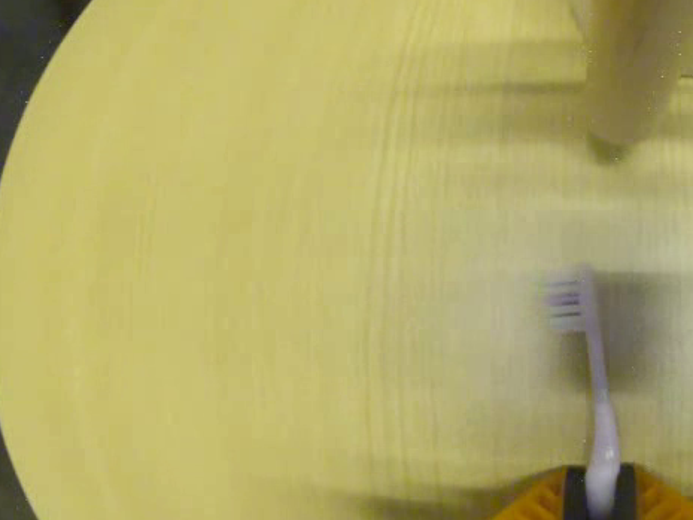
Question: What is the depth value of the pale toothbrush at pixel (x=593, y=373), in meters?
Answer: ~0.131 meters

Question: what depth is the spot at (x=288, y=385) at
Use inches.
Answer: ~7.4 inches

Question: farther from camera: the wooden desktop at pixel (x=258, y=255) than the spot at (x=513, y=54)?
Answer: yes

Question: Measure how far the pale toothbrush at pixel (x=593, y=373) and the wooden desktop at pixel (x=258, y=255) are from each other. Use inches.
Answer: ~5.6 inches

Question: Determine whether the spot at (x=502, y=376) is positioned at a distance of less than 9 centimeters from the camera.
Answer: no

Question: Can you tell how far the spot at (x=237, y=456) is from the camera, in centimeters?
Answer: ~19.8 centimeters

